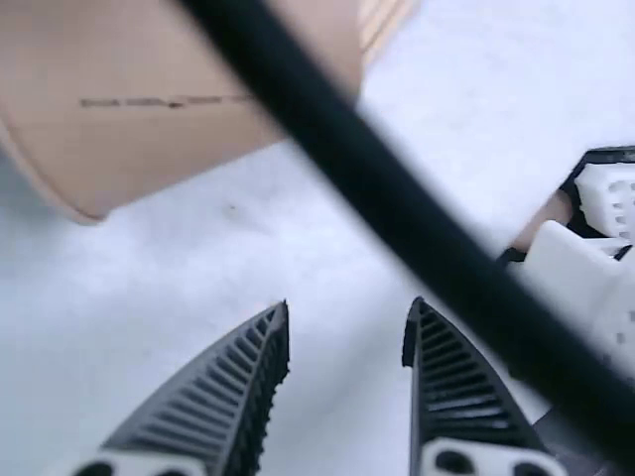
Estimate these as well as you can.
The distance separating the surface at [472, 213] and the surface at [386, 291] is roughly five centimetres.
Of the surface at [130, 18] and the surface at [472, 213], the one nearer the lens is the surface at [130, 18].
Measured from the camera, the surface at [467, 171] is twenty centimetres away.
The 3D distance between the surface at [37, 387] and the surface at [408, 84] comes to twenty-two centimetres.
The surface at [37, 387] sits twenty-two centimetres from the camera.
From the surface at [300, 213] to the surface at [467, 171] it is eight centimetres.
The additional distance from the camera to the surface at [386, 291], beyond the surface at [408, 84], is four centimetres.
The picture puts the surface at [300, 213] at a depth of twenty centimetres.
